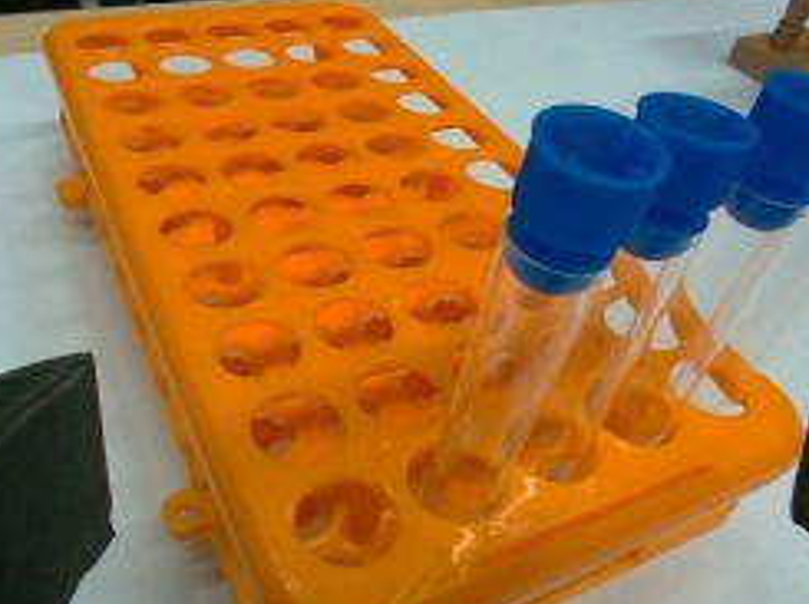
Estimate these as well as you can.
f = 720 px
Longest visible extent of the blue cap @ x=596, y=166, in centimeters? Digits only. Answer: 2.2
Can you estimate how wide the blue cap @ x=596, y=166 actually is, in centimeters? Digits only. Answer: 1.4
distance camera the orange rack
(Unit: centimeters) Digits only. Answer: 20.5
